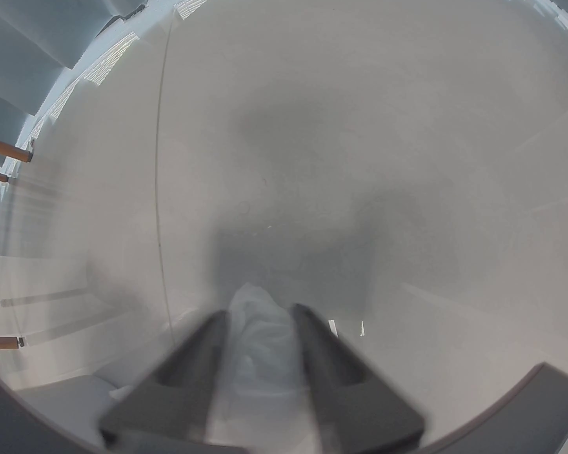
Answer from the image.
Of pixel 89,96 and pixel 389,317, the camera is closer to pixel 389,317.
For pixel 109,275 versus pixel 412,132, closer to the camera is pixel 412,132.
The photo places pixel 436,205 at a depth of 0.106 m.
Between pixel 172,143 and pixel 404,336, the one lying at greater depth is pixel 172,143.
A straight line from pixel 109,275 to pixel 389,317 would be 0.224 m long.
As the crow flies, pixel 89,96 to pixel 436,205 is 0.447 m.
